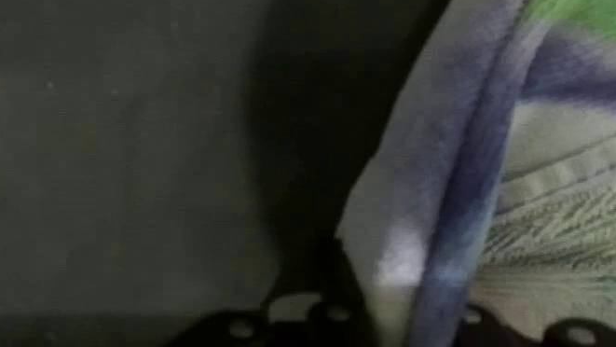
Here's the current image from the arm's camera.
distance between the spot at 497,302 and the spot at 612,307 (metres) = 0.02
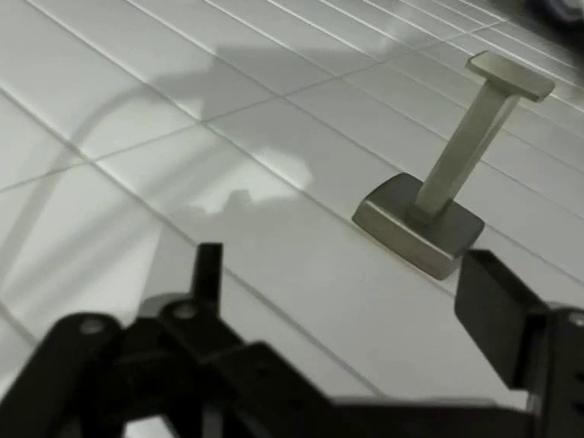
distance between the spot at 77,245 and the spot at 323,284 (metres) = 0.11
